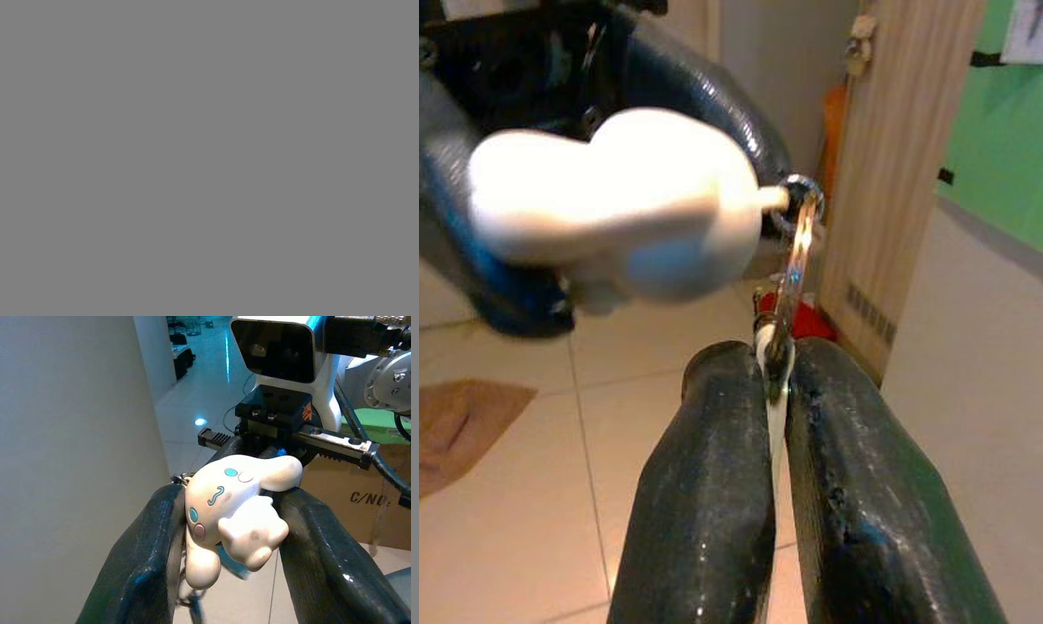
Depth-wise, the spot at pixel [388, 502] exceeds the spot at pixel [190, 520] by 729 mm.
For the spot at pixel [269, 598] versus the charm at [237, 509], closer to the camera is the charm at [237, 509].
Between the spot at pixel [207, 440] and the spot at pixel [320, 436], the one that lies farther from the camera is the spot at pixel [207, 440].
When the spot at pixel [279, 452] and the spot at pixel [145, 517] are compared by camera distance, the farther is the spot at pixel [279, 452].
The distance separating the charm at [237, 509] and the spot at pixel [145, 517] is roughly 30 mm.
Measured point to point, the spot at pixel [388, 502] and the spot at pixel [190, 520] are 929 mm apart.
